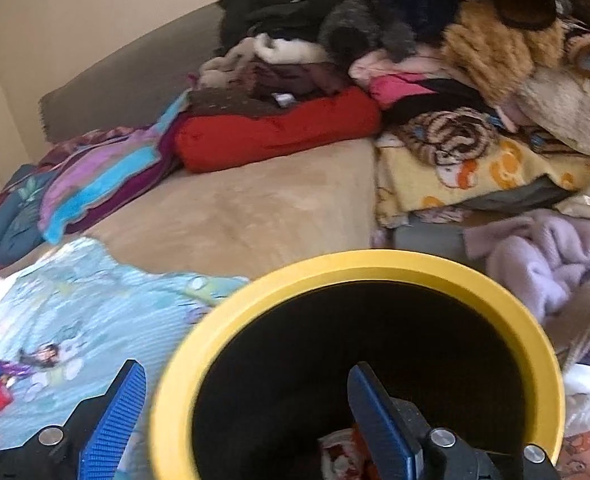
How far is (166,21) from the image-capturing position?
151.5 centimetres

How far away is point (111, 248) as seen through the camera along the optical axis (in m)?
0.57

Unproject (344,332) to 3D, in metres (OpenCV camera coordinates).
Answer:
(0.049, 0.087, 0.320)

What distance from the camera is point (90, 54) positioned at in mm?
1717

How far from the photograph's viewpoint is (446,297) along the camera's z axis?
0.878 feet

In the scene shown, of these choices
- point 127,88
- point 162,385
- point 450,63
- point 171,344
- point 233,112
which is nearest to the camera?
point 162,385

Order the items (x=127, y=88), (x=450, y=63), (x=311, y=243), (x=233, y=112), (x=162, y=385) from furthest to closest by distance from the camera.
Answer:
(x=127, y=88) → (x=233, y=112) → (x=450, y=63) → (x=311, y=243) → (x=162, y=385)

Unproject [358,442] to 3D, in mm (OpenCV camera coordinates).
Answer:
(78, 220, 331)

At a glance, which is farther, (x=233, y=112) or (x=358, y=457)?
(x=233, y=112)

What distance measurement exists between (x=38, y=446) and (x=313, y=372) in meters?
0.30

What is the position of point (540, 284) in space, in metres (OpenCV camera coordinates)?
(0.324, 0.045, 0.364)

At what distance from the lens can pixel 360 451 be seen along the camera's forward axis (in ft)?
1.05

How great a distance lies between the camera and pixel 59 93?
1727mm

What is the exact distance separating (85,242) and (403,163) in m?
0.72

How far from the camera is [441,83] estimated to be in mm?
671

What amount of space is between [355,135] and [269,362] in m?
0.66

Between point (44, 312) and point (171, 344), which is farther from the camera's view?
point (44, 312)

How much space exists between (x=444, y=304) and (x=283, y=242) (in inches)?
10.07

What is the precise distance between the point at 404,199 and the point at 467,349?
1.735 ft

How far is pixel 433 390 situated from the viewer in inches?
11.49

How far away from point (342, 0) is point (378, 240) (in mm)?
621

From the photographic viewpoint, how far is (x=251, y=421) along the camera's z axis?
11.33 inches

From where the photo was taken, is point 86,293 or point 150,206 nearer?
point 86,293
